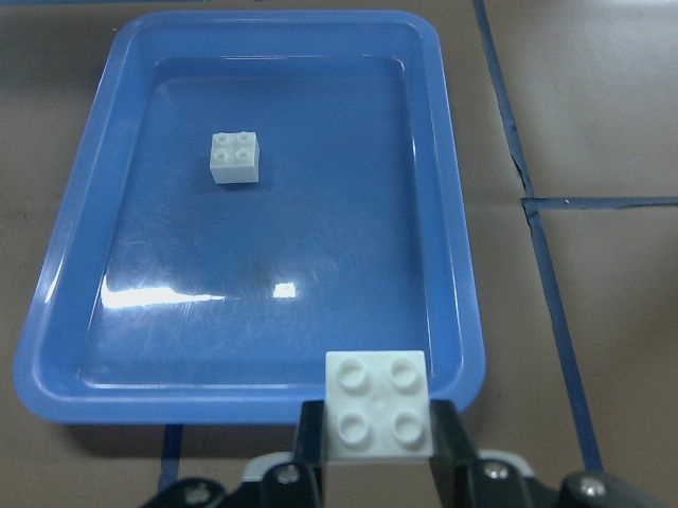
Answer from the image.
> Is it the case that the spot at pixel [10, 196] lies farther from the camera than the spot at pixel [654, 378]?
Yes
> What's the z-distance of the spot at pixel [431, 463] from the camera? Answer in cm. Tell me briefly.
About 15.4 centimeters from the camera.
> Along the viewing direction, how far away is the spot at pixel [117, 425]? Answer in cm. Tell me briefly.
28.6 centimeters, roughly.
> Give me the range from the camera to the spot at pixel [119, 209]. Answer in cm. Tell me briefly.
Maybe 35.7 centimeters.
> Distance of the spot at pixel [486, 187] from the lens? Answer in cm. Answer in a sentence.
It's 36.8 centimeters away.
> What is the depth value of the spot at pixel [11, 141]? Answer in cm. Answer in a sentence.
The depth is 39.1 centimeters.
